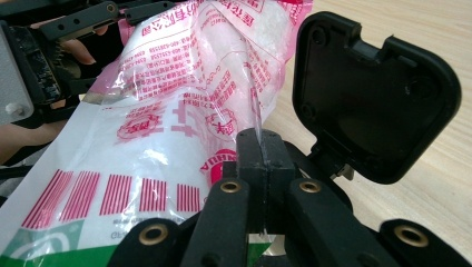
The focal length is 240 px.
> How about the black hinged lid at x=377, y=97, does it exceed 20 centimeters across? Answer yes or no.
No.
